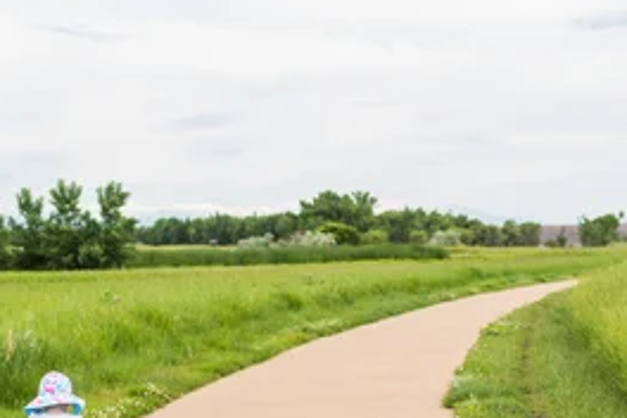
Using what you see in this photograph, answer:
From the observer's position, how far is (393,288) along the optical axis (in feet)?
140

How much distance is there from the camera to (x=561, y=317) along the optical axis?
2768 centimetres

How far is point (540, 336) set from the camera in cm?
2400

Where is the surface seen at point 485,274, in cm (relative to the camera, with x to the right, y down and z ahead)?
(818, 311, 5901)

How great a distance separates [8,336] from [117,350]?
4.66 metres

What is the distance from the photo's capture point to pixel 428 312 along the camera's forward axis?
3313 cm

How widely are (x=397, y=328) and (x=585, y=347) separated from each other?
7.42 m

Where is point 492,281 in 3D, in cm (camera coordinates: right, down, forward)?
(771, 312, 5343)

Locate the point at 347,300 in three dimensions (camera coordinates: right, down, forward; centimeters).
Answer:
(99, 263, 3591)

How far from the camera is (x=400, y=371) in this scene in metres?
18.8

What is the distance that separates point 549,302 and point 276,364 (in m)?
15.6

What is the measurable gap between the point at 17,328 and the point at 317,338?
8.61 m

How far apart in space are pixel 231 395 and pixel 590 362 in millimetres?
5289

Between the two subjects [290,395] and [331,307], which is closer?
[290,395]

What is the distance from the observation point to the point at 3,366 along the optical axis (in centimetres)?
1599

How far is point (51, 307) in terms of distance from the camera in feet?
78.1

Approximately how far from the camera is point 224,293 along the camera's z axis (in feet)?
98.0

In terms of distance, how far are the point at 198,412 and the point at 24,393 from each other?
243cm
